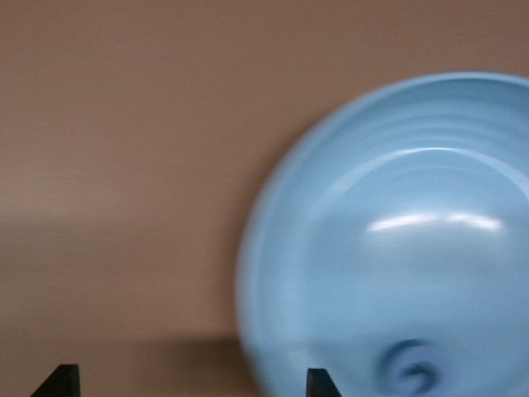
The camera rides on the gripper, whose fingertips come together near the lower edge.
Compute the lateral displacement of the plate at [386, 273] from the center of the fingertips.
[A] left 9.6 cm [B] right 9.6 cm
[B] right 9.6 cm
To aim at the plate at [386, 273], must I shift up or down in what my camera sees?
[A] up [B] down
[A] up
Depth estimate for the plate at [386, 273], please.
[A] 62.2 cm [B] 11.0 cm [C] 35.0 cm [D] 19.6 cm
[D] 19.6 cm
